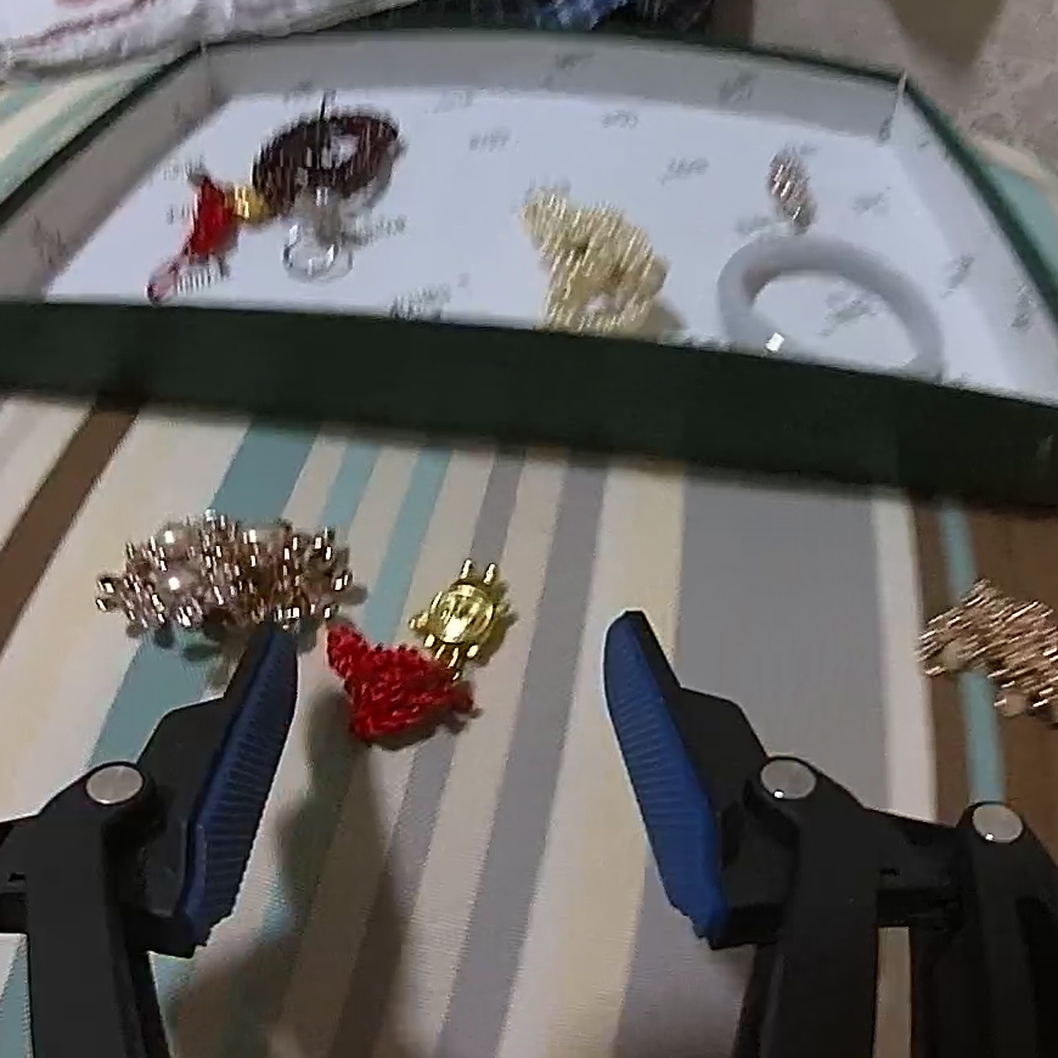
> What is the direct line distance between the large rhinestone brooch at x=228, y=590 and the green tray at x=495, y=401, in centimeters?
6.9
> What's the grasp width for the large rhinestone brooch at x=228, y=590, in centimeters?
2.6
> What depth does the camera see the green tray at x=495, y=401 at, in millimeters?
160
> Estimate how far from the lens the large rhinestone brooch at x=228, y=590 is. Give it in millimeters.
136
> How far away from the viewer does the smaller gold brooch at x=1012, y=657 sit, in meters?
0.120
